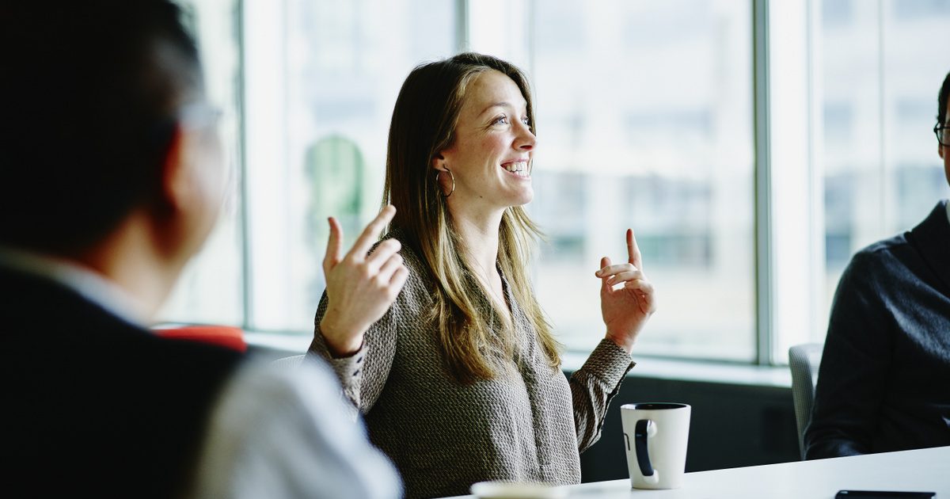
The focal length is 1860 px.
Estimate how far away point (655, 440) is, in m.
2.46
